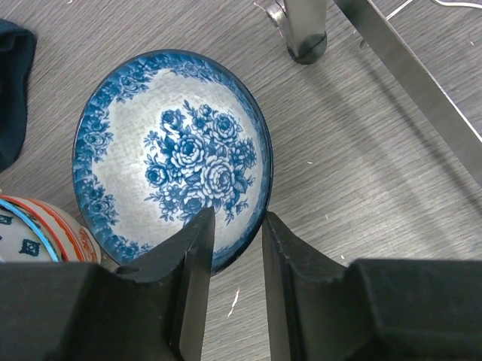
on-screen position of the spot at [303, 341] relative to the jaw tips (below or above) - below
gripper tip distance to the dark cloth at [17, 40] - 0.224 m
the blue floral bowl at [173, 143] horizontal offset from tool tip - 0.036 m to the left
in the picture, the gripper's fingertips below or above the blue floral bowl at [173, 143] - below
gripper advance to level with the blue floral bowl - 0.041 m
